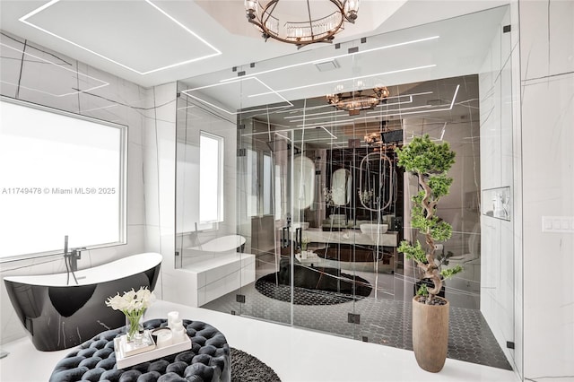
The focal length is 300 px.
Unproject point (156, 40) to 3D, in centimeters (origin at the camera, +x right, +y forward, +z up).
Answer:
(-141, 324, 162)

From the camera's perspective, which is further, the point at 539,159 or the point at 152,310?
the point at 152,310

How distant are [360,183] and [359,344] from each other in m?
1.65

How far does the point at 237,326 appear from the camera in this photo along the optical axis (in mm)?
3498

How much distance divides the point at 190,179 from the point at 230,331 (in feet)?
6.95

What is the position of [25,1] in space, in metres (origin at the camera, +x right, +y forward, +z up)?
(-2.27, 2.61, 1.65)

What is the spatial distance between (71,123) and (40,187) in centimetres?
88

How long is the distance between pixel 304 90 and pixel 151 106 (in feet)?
8.39

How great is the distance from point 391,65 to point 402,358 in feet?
9.38

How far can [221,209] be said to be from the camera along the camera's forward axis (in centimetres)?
404

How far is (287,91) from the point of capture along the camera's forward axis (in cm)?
360

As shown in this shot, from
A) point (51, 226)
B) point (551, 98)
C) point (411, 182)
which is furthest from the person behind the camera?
point (51, 226)

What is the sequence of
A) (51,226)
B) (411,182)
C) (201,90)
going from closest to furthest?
(411,182)
(51,226)
(201,90)

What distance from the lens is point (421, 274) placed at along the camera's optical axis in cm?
298

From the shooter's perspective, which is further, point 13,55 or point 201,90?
point 201,90

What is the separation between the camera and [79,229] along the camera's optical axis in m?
3.89

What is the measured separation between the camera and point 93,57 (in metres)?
3.64

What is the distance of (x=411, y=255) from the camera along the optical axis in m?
2.69

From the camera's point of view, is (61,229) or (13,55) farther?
(61,229)

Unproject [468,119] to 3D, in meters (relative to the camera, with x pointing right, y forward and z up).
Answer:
(1.69, 2.80, 0.66)

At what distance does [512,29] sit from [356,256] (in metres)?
2.46

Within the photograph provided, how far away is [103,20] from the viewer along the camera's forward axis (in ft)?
9.43

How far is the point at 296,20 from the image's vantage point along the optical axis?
3053mm
